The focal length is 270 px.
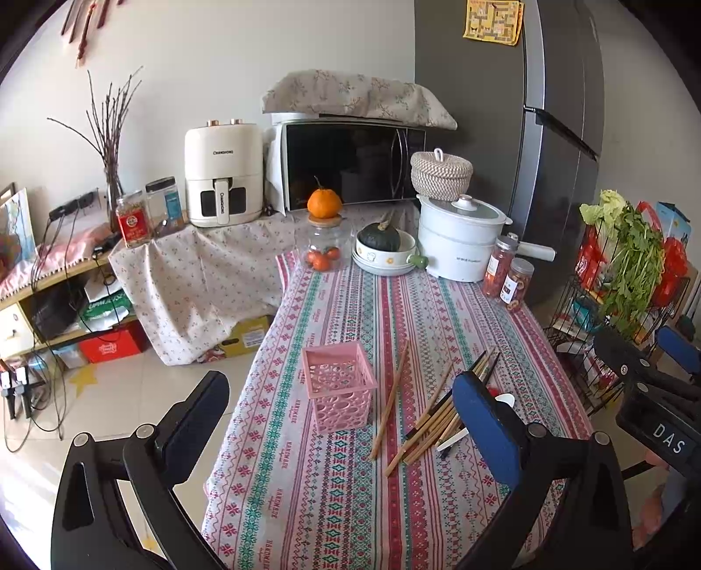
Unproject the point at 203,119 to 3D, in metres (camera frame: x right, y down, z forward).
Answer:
(-0.486, -0.617, 0.698)

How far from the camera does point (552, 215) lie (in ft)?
2.418

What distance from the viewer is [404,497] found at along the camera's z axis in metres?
0.252

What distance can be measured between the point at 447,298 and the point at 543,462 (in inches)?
22.85

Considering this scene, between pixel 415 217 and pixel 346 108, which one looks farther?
pixel 415 217

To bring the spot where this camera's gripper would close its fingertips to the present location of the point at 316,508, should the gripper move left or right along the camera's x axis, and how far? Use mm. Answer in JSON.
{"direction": "left", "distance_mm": 31}

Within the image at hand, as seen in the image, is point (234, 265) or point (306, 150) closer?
point (306, 150)

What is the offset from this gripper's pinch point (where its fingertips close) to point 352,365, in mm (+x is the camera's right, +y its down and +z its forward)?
(14, 58, 222)

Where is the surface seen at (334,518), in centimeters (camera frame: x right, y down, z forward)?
(-0.9, 25.5, 23.0)

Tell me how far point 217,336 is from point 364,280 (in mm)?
448

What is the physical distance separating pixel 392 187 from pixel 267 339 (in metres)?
0.615

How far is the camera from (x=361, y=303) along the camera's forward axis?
1.884 ft

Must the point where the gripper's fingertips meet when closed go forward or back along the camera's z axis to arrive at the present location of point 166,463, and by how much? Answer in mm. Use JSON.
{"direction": "back", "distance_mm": 76}

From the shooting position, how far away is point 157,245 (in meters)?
0.613

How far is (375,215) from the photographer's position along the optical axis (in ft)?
2.844

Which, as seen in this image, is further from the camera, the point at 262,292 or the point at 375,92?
the point at 262,292

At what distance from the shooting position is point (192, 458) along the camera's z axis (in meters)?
0.070

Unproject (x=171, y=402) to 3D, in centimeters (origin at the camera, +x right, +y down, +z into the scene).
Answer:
(-52.9, 32.7, 66.1)

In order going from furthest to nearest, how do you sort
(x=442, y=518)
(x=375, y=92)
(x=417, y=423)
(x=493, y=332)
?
(x=375, y=92) → (x=493, y=332) → (x=417, y=423) → (x=442, y=518)

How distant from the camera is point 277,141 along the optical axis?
62.5 centimetres

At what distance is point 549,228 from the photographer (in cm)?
76.7

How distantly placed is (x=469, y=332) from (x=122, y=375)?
3.589ft

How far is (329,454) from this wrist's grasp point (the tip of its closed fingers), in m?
0.245

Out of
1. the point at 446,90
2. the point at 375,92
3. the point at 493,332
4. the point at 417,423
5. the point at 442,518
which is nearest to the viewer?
the point at 442,518

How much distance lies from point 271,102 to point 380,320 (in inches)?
21.19

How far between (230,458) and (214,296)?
579mm

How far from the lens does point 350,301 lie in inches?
22.84
